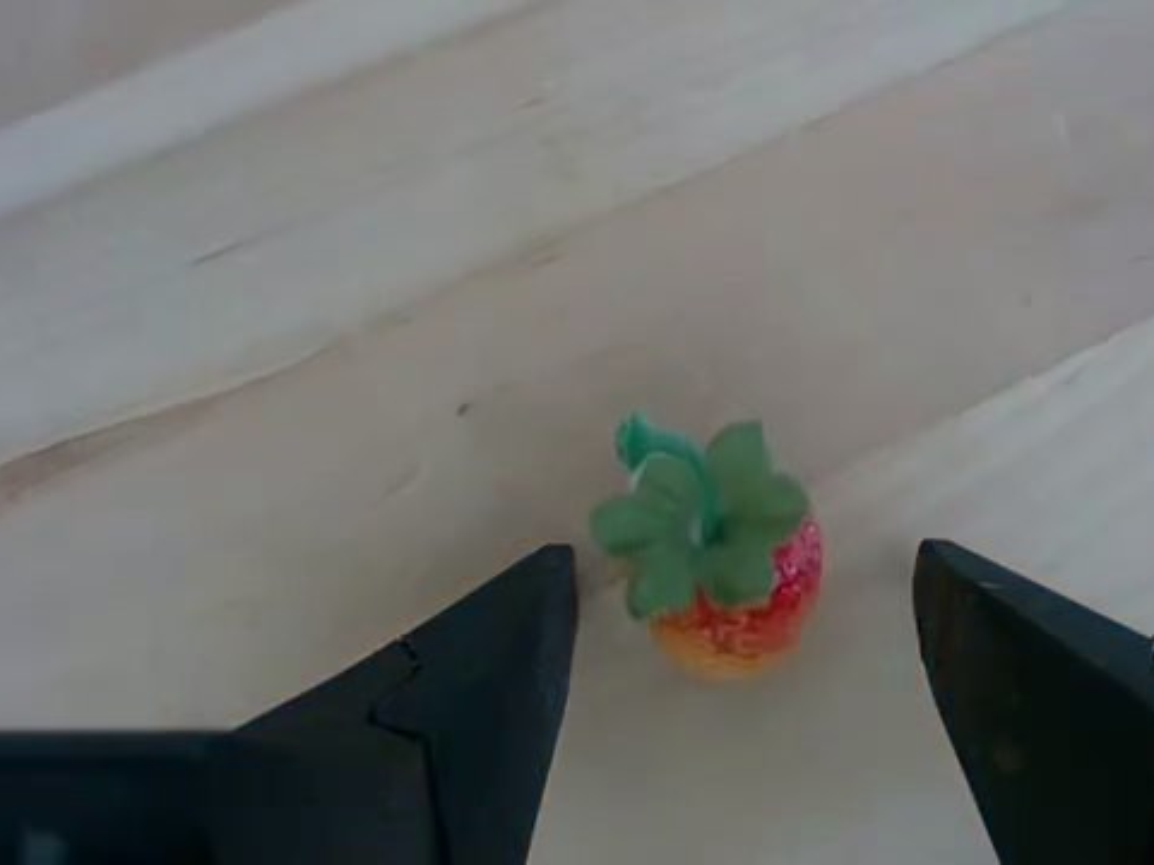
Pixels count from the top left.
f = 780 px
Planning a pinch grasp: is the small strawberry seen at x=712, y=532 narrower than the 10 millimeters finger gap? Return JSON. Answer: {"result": false}
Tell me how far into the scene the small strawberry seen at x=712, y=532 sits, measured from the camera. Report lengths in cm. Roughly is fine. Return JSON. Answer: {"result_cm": 10}
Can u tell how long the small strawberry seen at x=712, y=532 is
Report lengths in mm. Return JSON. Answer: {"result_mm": 35}
